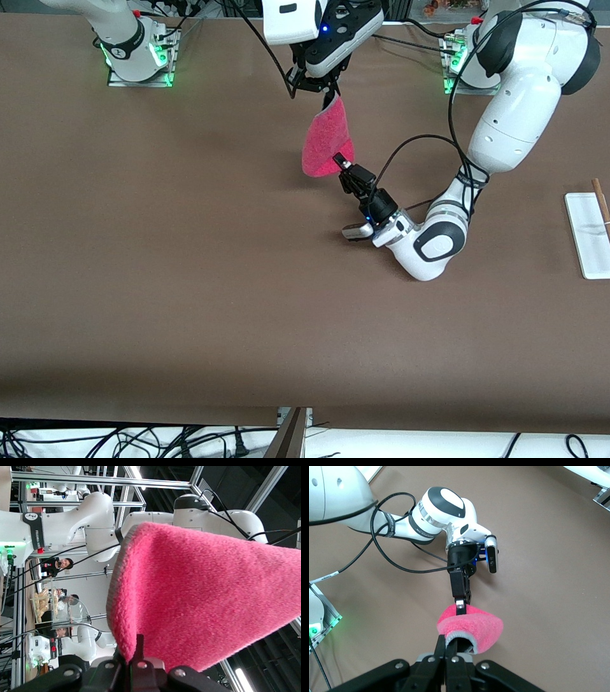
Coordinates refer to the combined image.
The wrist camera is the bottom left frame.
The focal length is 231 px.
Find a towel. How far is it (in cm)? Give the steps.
Pixel: (210, 599)
Opposite edges: (207, 668), (231, 537)
Apparent size = sqrt((231 - 207)^2 + (668 - 537)^2) = 133 px
Actual size ≈ 9.4 cm
Depth = focal length * actual size / apparent size = 231 * 9.4 / 133 = 16.3 cm
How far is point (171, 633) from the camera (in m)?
0.153
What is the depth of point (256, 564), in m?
0.162
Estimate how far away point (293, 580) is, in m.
0.166
